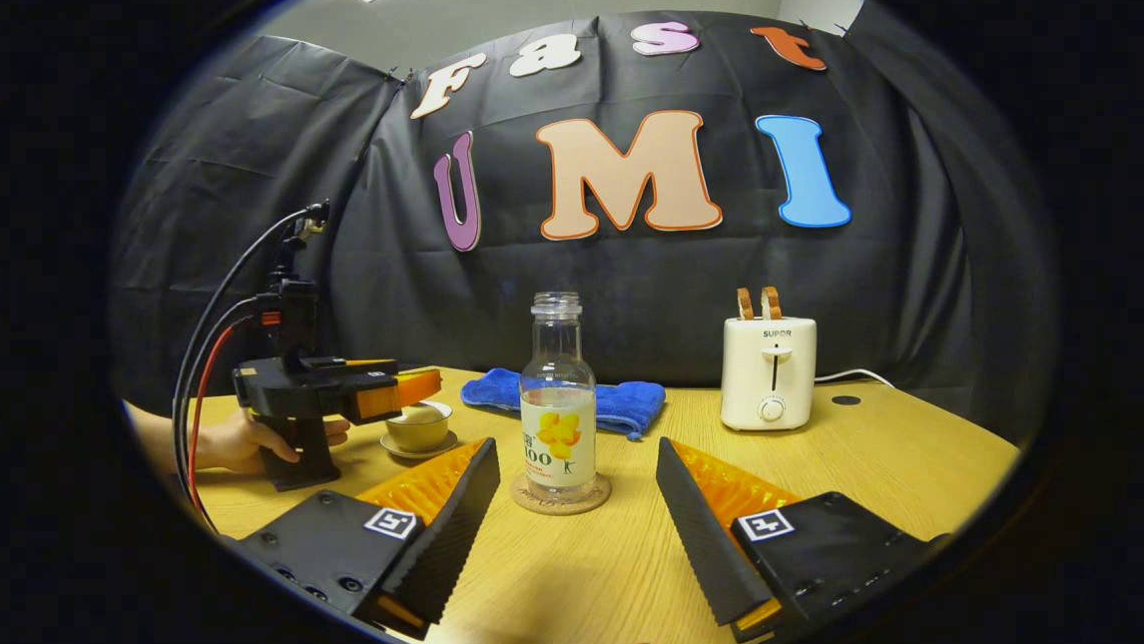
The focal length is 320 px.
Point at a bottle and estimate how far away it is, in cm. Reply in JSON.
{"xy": [556, 380], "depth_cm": 24.7}
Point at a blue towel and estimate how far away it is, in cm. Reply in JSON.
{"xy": [631, 400], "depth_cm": 49.0}
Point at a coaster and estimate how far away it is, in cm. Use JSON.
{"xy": [547, 507], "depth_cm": 23.8}
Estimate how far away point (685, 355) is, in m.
0.657
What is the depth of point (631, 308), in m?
0.675
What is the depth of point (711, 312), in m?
0.624
